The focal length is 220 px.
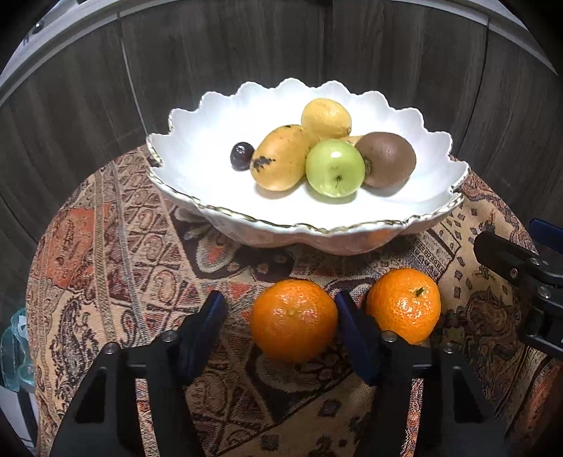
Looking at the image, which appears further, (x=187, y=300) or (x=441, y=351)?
(x=187, y=300)

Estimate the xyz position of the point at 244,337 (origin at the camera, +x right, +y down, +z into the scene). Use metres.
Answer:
(-0.021, 0.059, 0.119)

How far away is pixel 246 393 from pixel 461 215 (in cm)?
25.1

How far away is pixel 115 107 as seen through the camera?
10.14 inches

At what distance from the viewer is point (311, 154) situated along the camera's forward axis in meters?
0.156

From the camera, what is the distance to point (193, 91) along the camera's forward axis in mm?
333

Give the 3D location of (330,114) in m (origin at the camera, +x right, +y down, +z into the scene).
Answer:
(0.055, -0.131, 0.198)

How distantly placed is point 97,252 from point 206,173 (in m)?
0.136

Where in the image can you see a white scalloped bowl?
(197, 169)

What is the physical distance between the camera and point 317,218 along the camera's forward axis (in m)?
0.168

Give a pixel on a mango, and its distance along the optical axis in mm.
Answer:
[282, 158], 154 mm

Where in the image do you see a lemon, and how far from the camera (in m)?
[326,118], 0.200 m

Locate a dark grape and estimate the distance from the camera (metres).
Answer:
[242,155], 0.196 metres

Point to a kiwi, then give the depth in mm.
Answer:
(387, 160), 154 mm

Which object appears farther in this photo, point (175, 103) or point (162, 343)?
point (175, 103)

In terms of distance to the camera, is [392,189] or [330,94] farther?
[330,94]

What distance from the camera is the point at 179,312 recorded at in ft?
0.415

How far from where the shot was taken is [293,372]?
0.105m

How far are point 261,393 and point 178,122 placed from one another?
0.786 ft

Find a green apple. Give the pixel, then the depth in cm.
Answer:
(334, 167), 15.0 cm

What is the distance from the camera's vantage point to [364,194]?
183mm

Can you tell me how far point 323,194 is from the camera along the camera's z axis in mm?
167

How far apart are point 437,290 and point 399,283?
0.028 metres
